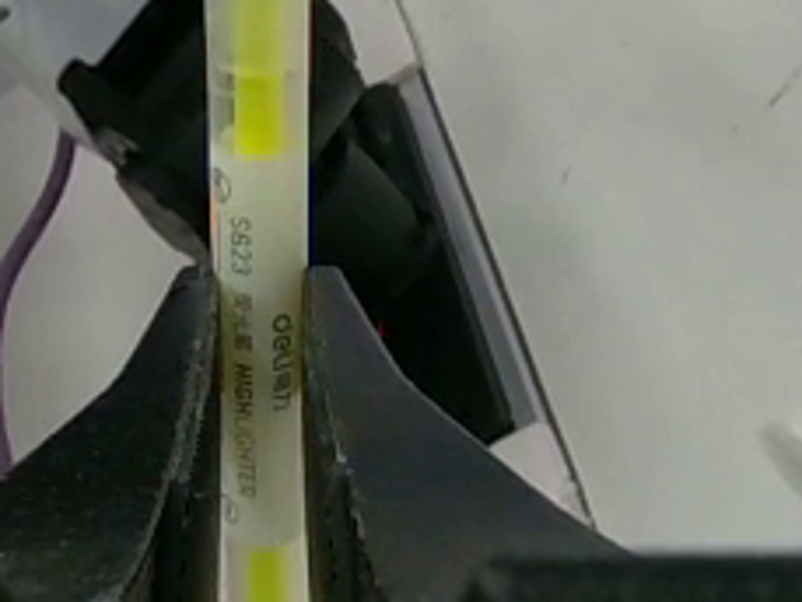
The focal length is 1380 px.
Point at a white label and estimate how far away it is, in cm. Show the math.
Position in the image: (257, 190)
Edges: (259, 162), (259, 544)
Span in pixels = 544 − 162 = 382 px
Actual span ≈ 3.9 cm
Depth = focal length × actual span / span in pixels = 1380 × 3.9 / 382 = 14.1 cm
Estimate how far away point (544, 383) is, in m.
0.46
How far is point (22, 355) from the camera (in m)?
0.64
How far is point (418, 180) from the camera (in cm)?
53.2
